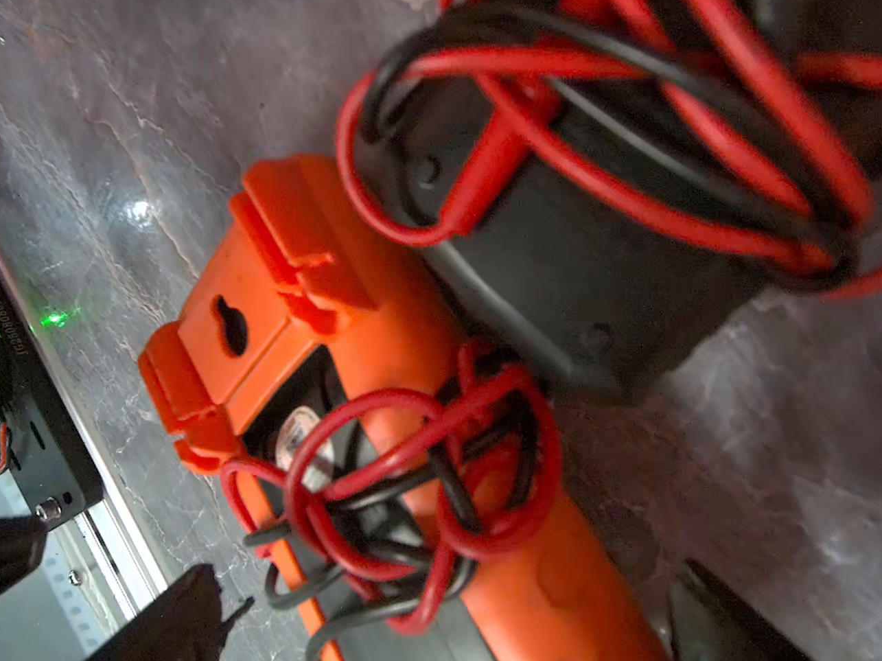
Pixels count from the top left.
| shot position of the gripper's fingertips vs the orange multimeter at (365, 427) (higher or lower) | lower |
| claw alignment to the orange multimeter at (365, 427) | left by 16mm, up by 25mm |
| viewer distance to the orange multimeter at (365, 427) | 101mm |
